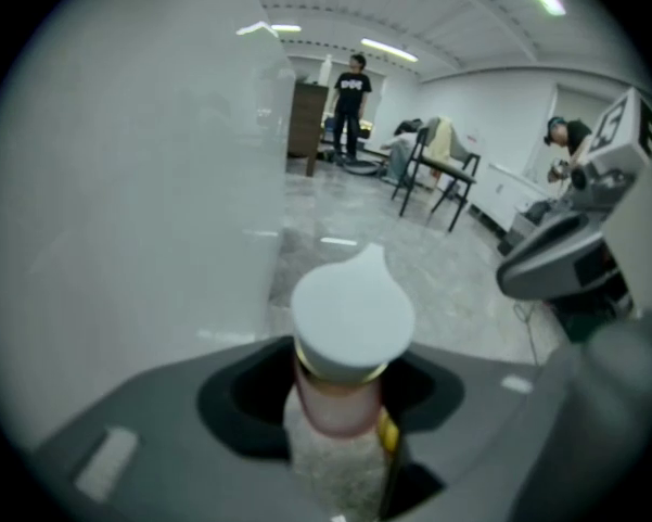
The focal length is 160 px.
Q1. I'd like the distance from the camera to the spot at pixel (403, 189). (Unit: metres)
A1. approx. 1.680 metres

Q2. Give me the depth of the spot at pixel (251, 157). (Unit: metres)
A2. approx. 0.193 metres

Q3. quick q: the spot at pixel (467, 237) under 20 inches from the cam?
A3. no

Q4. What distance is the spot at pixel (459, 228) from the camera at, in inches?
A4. approx. 48.0 inches

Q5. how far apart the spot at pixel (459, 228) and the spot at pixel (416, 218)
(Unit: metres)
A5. approx. 0.550 metres

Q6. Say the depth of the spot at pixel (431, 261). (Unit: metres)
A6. approx. 0.738 metres

